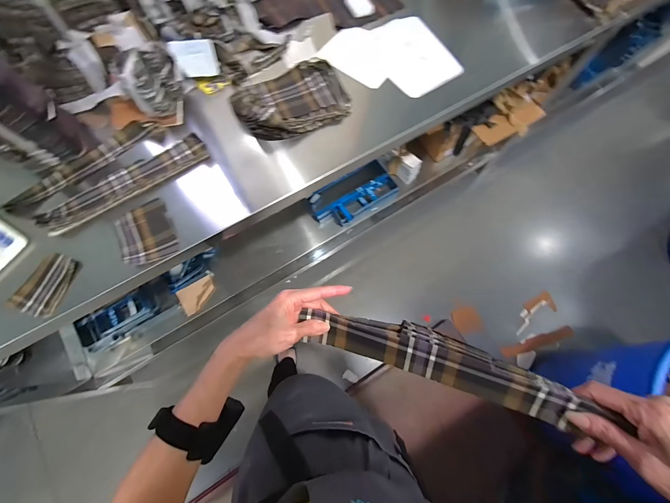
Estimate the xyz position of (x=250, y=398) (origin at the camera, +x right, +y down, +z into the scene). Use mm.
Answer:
(-383, 666, 1328)

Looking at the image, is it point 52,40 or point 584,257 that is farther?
point 584,257

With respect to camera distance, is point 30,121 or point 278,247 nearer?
point 30,121

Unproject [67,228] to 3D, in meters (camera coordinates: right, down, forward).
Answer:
(-0.559, -0.049, 0.610)

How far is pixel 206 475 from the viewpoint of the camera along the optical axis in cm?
114.6

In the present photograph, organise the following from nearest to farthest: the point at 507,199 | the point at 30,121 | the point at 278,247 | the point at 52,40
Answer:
the point at 30,121, the point at 52,40, the point at 278,247, the point at 507,199

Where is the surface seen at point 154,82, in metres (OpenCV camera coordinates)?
(-0.387, -0.362, 0.627)

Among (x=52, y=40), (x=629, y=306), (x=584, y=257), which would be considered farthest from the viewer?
(x=584, y=257)

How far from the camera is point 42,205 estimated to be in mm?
647

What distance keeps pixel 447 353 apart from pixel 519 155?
5.440ft

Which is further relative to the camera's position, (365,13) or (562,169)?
(562,169)

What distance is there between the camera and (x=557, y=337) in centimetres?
118.6

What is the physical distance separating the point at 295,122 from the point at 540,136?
4.652 ft

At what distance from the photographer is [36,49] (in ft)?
2.145

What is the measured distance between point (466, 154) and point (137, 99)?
1.240m

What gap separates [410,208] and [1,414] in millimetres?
1991

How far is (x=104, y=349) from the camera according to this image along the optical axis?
1104 millimetres

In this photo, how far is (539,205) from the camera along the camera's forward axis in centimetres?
168.3

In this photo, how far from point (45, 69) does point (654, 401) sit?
112.5cm

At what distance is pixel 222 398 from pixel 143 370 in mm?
1231

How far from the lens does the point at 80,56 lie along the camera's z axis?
64.8cm

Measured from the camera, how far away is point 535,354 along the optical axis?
1.165 metres

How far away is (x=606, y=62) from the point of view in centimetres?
123.0
